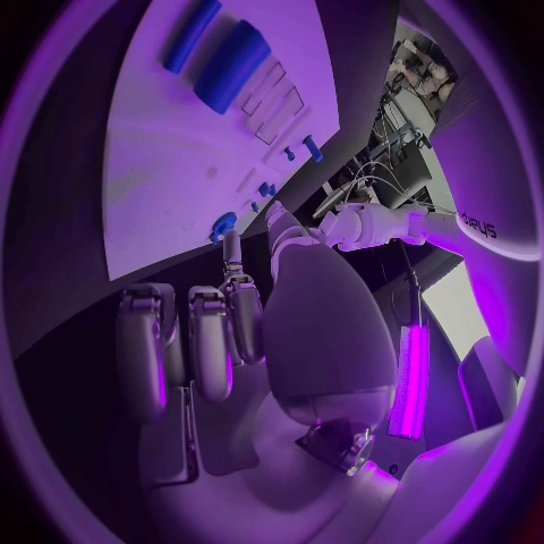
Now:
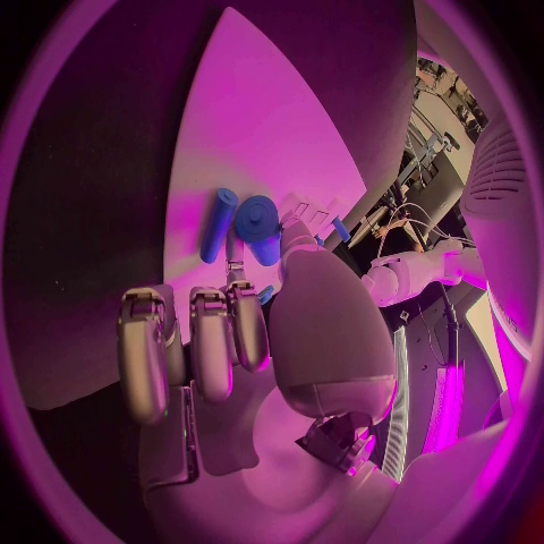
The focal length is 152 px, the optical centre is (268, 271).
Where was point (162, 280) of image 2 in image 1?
[107, 107]
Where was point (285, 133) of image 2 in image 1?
out of view
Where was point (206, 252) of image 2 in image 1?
[172, 52]
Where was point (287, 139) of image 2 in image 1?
out of view
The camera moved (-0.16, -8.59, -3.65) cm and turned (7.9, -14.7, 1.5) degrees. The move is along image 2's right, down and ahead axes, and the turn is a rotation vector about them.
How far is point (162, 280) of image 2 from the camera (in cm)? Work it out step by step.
In image 1: (107, 107)
Lens distortion: too large to triangulate
Estimated depth ≈ 11.7 cm
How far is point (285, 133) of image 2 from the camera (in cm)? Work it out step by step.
In image 1: out of view, so can't triangulate
Estimated depth ≈ 8.4 cm
